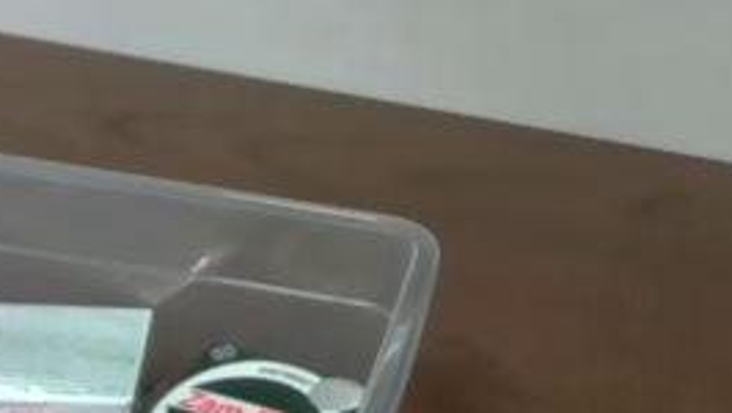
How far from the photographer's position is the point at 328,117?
59.9 cm

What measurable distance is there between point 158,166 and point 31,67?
6.92 inches

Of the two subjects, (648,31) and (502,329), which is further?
(648,31)

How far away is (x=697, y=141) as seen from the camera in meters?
0.570

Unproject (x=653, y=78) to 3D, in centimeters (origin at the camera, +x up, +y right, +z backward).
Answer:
(8.4, 18.7, -56.1)

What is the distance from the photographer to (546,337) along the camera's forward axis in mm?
398

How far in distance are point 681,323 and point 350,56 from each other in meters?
0.313

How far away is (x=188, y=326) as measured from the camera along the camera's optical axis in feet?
1.102

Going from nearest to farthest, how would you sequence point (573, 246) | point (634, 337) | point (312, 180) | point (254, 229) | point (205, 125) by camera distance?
point (254, 229)
point (634, 337)
point (573, 246)
point (312, 180)
point (205, 125)

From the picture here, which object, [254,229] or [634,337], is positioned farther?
[634,337]

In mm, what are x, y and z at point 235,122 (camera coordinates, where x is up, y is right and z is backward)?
(51, -77, -584)

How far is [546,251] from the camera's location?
1.516 ft

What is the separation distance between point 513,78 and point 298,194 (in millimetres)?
177

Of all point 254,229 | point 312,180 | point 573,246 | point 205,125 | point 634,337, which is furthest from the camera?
point 205,125

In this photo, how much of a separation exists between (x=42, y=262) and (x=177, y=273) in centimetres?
5.2

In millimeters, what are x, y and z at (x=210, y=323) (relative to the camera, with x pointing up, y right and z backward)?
(-42, -53, -332)

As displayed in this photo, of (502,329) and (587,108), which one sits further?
(587,108)

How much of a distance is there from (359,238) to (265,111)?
0.328 meters

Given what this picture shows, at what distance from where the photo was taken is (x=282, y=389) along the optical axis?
289 mm

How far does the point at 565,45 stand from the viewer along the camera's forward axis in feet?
1.875

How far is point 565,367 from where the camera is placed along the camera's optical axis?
380 millimetres

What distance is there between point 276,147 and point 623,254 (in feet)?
0.714

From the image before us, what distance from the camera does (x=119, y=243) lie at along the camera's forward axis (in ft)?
1.078
